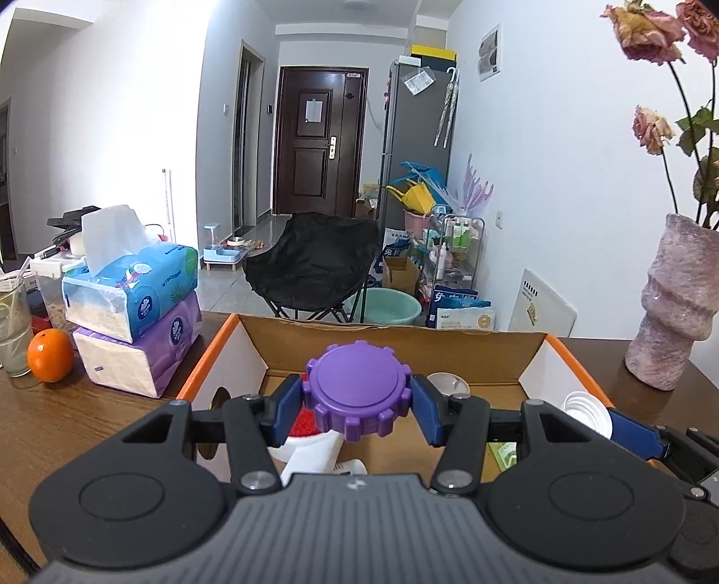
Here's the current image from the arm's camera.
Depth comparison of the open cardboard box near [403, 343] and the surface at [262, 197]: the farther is the surface at [262, 197].
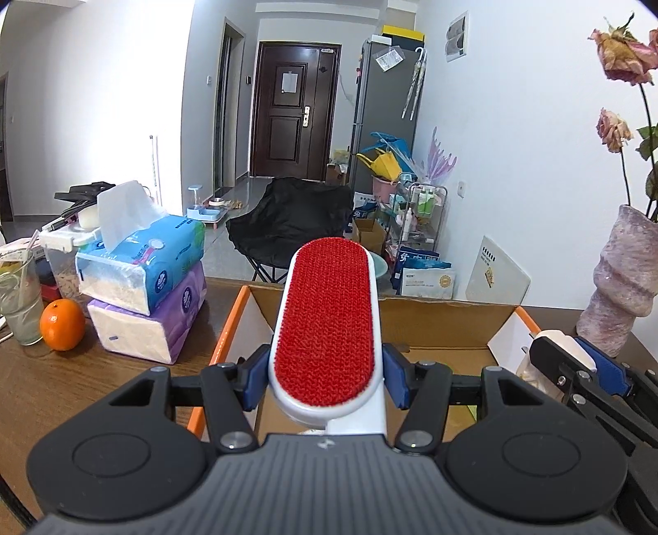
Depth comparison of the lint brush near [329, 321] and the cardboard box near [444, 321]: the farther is the cardboard box.
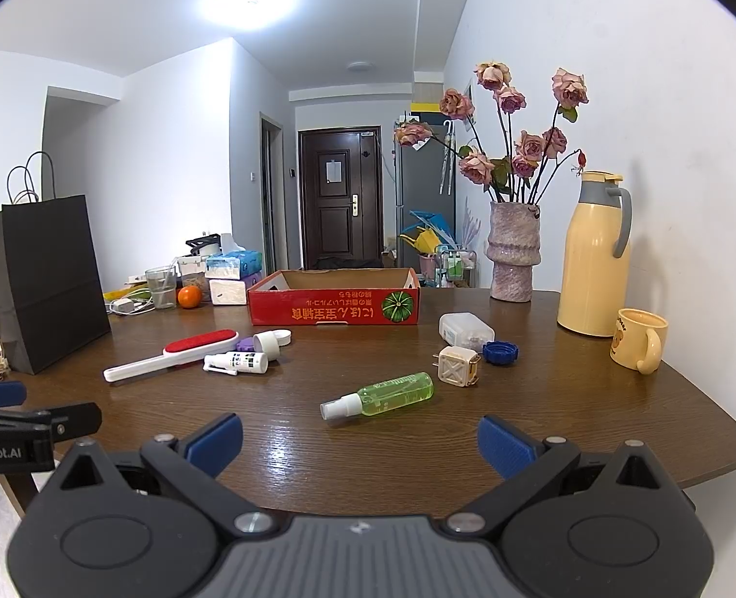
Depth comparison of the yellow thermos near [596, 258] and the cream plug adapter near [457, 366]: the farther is the yellow thermos.
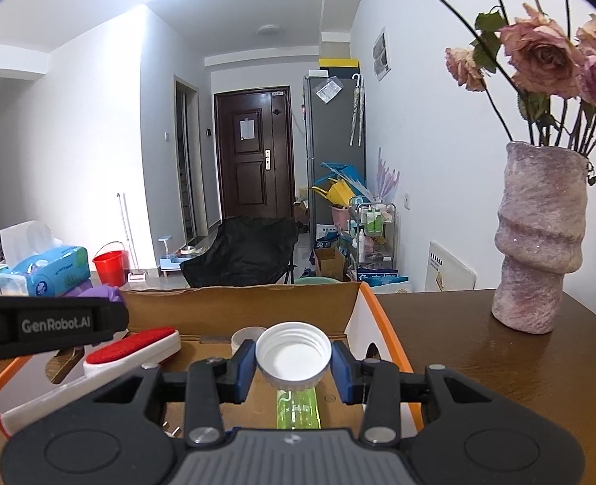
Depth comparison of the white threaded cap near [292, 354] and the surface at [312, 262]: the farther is the surface at [312, 262].
